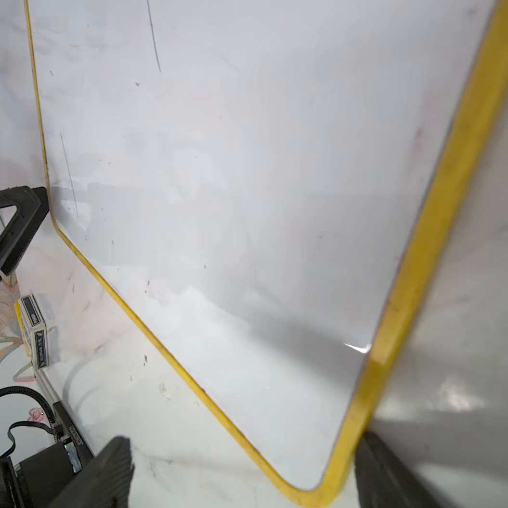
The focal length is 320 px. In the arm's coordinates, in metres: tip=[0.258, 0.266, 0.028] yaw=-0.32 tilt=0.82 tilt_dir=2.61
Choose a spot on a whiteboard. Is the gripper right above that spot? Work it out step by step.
Whiteboard: pixel (246, 129)
Going straight down, the gripper lands at: (294, 423)
Gap right in the image ≈ -0.020 m
Gap up in the image ≈ 0.087 m
Image right, in the arm's axes = (cos(yaw), sin(yaw)) = (cos(-0.32), sin(-0.32)) = (0.949, -0.315)
Image up, in the arm's axes = (-sin(yaw), cos(yaw)) = (0.315, 0.949)
Move = gap right * image right + gap up * image up = -0.020 * (0.949, -0.315) + 0.087 * (0.315, 0.949) = (0.008, 0.089) m
Goal = tip + move = (0.258, 0.266) + (0.008, 0.089) = (0.266, 0.355) m
Distance to move = sqrt(0.008^2 + 0.089^2) = 0.089 m
Lined up (within 0.02 m)? 0.089 >= 0.02, so no
